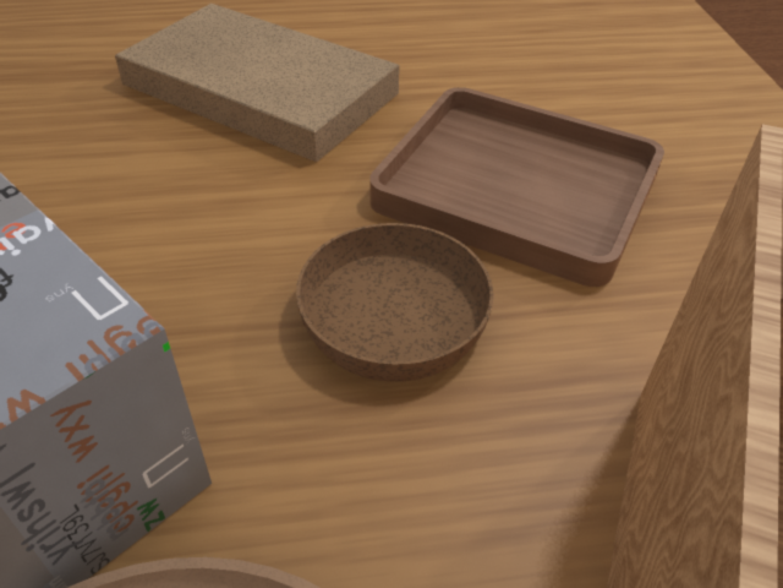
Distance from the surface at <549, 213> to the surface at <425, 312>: 0.094 m
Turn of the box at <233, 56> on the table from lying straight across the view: 32 degrees
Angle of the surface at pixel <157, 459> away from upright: 0 degrees
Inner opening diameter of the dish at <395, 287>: 0.081 m
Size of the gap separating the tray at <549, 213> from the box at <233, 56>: 0.034 m
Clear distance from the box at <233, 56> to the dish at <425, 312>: 0.078 m
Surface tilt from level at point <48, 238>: 0 degrees
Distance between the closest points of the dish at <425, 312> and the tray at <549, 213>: 0.016 m
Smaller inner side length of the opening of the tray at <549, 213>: 0.103 m
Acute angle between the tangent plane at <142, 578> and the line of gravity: 29 degrees
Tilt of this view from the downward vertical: 44 degrees
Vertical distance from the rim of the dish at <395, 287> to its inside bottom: 0.015 m
